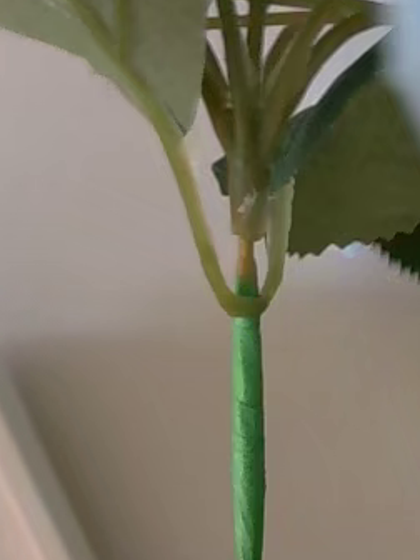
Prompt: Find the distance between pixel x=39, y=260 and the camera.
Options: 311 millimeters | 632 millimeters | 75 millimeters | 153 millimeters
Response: 311 millimeters

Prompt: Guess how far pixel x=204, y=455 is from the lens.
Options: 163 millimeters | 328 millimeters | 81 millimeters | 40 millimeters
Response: 328 millimeters

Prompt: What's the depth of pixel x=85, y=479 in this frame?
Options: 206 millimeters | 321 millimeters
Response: 321 millimeters

